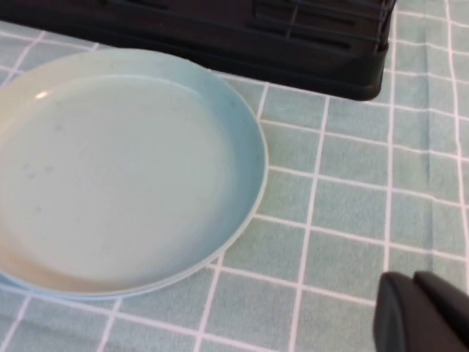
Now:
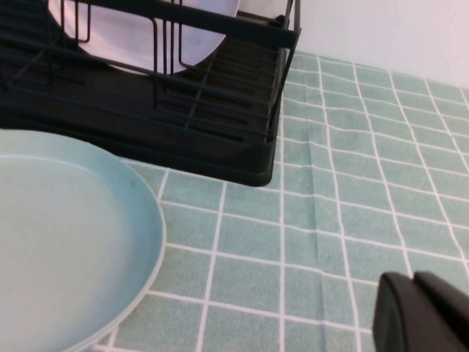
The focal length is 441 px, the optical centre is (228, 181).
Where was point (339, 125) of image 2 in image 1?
[464, 20]
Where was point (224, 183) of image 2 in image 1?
[327, 98]
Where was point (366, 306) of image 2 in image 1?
out of view
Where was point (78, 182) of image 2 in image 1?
[180, 102]
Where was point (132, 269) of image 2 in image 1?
[235, 192]
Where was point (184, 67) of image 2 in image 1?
out of view
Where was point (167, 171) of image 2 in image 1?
[266, 85]
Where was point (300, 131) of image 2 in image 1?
[416, 30]
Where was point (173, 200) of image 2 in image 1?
[273, 119]
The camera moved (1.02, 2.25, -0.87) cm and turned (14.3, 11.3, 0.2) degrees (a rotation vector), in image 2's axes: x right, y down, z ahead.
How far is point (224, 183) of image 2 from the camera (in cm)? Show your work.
In image 1: (327, 98)
Lens distortion: small
Corrected for the turn = (327, 98) rotated by (-14.3, -11.3, -0.2) degrees = (237, 210)
Parallax in y = 210 − 183 = 27 px
Pixels from centre = 210 − 181 = 29 px
Depth = (focal length × move down − pixels from centre × move ahead) / parallax = (441 × 2.25 − 29 × (-0.87)) / 27 = (992.25 − (-25.23)) / 27 = 1017.48 / 27 = 37.7 cm
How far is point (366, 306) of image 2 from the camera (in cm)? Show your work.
In image 1: out of view, so can't triangulate
Estimated depth ≈ 30.5 cm
